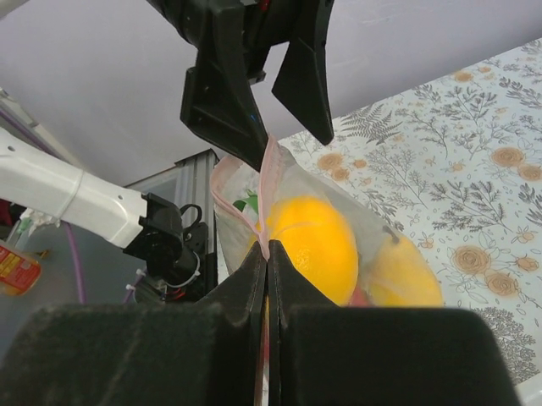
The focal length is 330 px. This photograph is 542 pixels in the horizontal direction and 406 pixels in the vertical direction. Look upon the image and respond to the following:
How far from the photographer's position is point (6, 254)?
2.042ft

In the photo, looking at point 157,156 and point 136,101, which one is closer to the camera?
point 136,101

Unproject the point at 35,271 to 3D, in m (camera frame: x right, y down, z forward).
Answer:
(-0.481, 0.133, 0.671)

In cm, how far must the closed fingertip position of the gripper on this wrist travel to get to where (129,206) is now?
32.0

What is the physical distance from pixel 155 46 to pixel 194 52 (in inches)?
2.63

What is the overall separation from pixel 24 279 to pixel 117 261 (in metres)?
0.20

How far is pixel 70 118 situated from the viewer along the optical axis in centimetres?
65.2

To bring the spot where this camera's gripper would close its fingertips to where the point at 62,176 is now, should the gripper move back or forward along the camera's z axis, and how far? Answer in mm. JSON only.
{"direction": "forward", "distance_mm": 217}

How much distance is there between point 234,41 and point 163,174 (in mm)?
611

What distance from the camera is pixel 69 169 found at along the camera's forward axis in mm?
379

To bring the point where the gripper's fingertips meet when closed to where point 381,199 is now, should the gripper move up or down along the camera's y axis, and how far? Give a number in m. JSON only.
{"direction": "up", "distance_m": 0.030}

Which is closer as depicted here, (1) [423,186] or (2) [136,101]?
(1) [423,186]

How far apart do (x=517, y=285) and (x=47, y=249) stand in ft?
2.81

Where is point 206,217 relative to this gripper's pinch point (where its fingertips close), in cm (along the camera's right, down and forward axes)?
(-11.9, 0.1, 46.7)

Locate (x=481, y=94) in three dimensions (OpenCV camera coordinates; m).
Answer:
(0.363, -0.195, 0.569)

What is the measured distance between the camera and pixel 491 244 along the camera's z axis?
0.40 meters

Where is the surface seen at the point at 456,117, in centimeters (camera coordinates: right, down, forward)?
(31.1, -14.9, 55.4)

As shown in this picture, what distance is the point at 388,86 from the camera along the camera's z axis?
26.77 inches

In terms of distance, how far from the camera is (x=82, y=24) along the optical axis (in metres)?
0.54

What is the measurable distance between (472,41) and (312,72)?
54.5 centimetres

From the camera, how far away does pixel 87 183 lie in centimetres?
38.8

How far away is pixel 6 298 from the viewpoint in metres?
0.67

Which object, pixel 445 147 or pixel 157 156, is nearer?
pixel 445 147

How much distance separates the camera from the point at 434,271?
40.4 cm

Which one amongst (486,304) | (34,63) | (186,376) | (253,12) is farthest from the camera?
(34,63)

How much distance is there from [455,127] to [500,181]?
0.436ft

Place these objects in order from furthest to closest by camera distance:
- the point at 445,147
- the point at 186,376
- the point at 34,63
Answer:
the point at 34,63, the point at 445,147, the point at 186,376
